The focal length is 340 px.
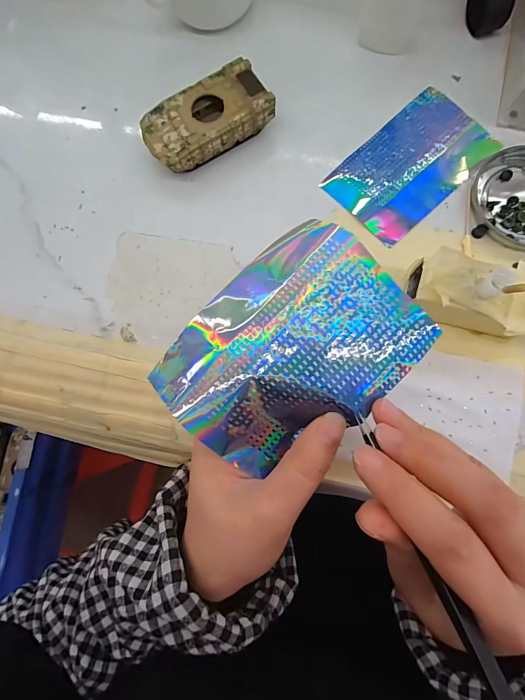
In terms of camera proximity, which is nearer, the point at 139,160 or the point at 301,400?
the point at 301,400

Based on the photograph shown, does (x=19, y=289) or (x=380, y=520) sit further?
(x=19, y=289)

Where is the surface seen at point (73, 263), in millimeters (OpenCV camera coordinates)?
(-146, -66, 260)

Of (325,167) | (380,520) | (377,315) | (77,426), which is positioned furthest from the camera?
(325,167)

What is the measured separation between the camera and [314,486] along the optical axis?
0.508 ft

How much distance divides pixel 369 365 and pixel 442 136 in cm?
21.8

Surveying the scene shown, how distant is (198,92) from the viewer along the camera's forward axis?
255 mm

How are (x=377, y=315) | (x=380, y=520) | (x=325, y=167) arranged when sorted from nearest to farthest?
(x=380, y=520), (x=377, y=315), (x=325, y=167)

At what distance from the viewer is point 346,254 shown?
0.539 ft

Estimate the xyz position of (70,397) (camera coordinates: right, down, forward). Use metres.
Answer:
(-0.135, 0.033, 0.237)

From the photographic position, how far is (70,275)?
25.9 cm

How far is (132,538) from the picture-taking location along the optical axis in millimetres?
196

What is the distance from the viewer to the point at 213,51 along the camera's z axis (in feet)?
0.964

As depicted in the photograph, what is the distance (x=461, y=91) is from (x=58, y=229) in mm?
342

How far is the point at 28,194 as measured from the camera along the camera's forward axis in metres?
0.275

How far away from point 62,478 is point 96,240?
1.240 ft

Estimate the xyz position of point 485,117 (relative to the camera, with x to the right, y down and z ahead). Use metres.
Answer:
(0.176, -0.184, 0.266)

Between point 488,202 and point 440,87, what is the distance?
107mm

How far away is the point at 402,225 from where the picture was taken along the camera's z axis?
0.826 ft

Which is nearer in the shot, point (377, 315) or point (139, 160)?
point (377, 315)

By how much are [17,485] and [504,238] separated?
53.3 centimetres

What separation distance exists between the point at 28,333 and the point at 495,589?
30.5cm

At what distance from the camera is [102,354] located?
0.244 meters
